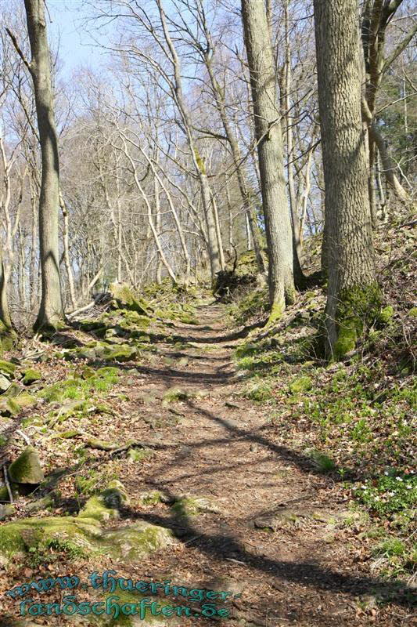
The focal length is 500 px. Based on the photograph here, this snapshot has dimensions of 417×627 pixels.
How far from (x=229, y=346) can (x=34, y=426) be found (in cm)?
591

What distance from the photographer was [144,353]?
10.8 m

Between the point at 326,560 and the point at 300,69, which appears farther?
the point at 300,69

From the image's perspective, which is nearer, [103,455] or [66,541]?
[66,541]

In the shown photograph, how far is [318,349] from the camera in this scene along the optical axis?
25.1 ft

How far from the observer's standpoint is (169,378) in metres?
9.21

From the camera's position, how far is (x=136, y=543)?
379 centimetres

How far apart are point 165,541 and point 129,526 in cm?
36

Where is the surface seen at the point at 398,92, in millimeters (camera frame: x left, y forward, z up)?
(-8668, 22672, 10042)

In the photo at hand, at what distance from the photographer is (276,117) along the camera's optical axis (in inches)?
433

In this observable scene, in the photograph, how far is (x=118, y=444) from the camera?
597 centimetres

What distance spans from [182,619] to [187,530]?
1205 mm

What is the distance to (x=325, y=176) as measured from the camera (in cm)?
716

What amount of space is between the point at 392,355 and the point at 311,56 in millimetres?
10705

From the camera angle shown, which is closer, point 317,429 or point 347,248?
point 317,429

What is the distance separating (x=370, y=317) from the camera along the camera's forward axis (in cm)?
670

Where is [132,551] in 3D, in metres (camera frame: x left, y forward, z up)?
(0.56, 3.69, -1.76)

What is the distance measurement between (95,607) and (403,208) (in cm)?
1050

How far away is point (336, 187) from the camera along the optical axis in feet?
22.9

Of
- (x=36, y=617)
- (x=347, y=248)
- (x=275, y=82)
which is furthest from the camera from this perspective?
(x=275, y=82)

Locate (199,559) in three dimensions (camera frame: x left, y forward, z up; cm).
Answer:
(7, 376, -185)

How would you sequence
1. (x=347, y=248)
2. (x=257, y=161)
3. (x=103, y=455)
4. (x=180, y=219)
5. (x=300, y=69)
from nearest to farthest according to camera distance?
(x=103, y=455)
(x=347, y=248)
(x=300, y=69)
(x=257, y=161)
(x=180, y=219)

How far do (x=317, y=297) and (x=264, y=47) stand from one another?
18.1 feet
